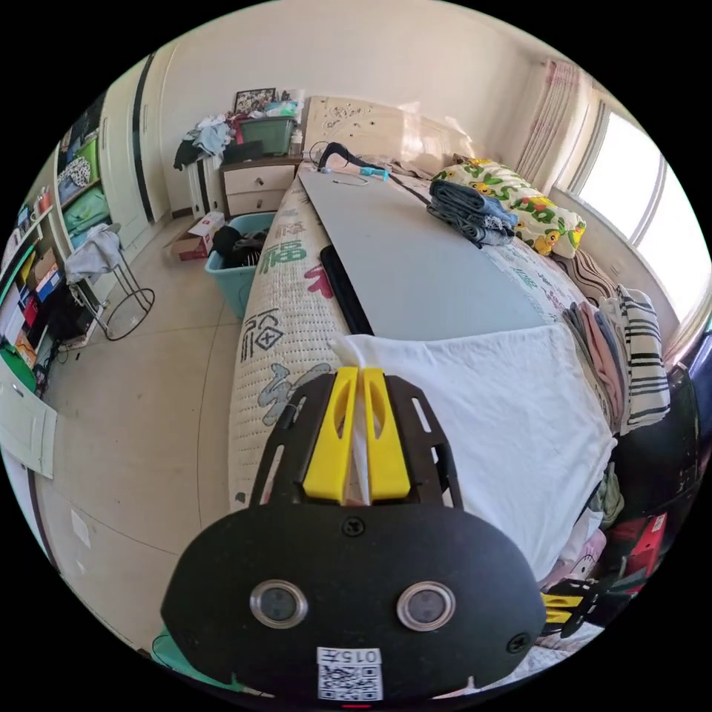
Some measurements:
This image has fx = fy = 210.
The z-distance from the camera to the point at (504, 283) is 0.51 m.
From the viewpoint of this photo, the point at (328, 328) is 0.30 m away.
Measured from the camera, the point at (404, 190) is 1.01 m away.
The point at (290, 521) sits 0.05 m from the camera.
